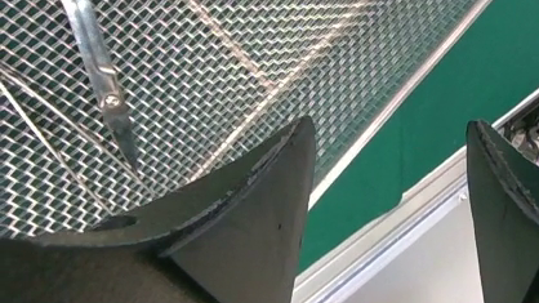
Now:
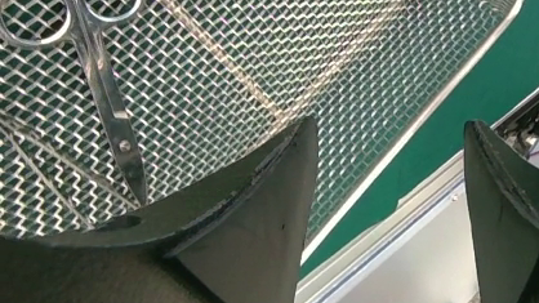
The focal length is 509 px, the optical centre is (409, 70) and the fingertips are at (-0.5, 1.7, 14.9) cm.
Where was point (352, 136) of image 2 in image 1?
[342, 106]
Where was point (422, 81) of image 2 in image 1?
[410, 52]
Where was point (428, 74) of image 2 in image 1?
[417, 44]
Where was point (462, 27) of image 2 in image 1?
[449, 0]
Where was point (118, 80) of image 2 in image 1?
[103, 33]
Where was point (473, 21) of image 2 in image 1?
out of view
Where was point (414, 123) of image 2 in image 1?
[403, 91]
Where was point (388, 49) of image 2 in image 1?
[377, 24]
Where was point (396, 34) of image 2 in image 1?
[385, 9]
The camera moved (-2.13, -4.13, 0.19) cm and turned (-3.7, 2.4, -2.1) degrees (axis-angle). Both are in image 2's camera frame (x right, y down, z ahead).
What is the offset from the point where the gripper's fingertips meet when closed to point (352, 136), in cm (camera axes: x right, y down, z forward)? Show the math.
Match in image 1: (342, 106)
Lens distortion: small
Without the rotation = (342, 106) rotated by (3.7, -2.4, 2.1) degrees = (320, 70)
Parallax in y = 70 - 136 = -66 px
Pixels from centre = 70 - 70 = 0 px
Depth = (focal length * move down - pixels from centre * move ahead) / parallax = (509 * (-4.13) - 0 * 0.19) / (-66) = (-2102.17 - 0) / (-66) = -2102.17 / (-66) = 31.9 cm
Right of the camera = (x - centre x) * depth / focal length = (352 - 409) * 31.9 / 509 = -3.6 cm
Down from the camera = (y - centre y) * depth / focal length = (136 - 70) * 31.9 / 509 = 4.1 cm
From the fingertips = (right, down, depth) - fingertips = (-3.6, 4.1, 31.9) - (-0.5, 1.7, 14.9) = (-3.1, 2.4, 17.0) cm
Between the fingers? no
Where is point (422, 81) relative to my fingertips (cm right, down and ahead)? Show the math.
Match in image 1: (410, 52)
Lens distortion: small
Without the rotation = (410, 52) rotated by (3.7, -2.4, 2.1) degrees = (390, 19)
Parallax in y = 19 - 81 = -62 px
Pixels from centre = 19 - 70 = -51 px
Depth = (focal length * move down - pixels from centre * move ahead) / parallax = (509 * (-4.13) - (-51) * 0.19) / (-62) = (-2102.17 - (-9.69)) / (-62) = -2092.48 / (-62) = 33.7 cm
Right of the camera = (x - centre x) * depth / focal length = (422 - 409) * 33.7 / 509 = 0.9 cm
Down from the camera = (y - centre y) * depth / focal length = (81 - 70) * 33.7 / 509 = 0.7 cm
From the fingertips = (right, down, depth) - fingertips = (0.9, 0.7, 33.7) - (-0.5, 1.7, 14.9) = (1.4, -1.0, 18.8) cm
Between the fingers? no
